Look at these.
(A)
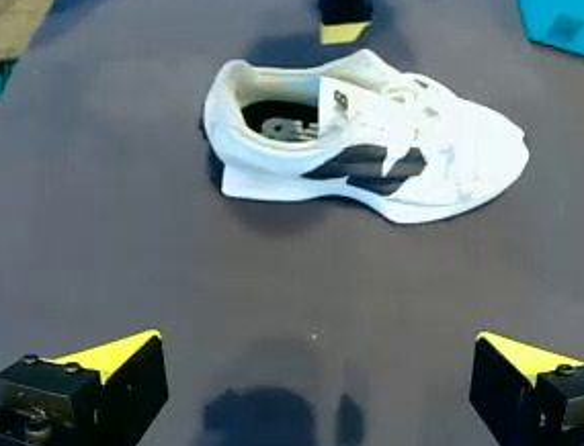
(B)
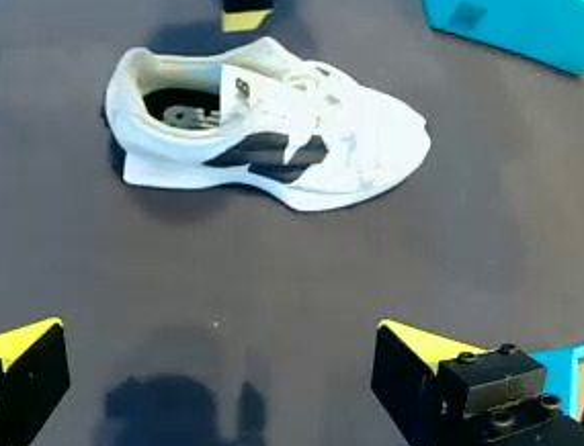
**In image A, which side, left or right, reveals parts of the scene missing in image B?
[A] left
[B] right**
[A]

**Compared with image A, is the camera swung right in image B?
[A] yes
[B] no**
[A]

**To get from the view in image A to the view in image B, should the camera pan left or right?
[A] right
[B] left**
[A]

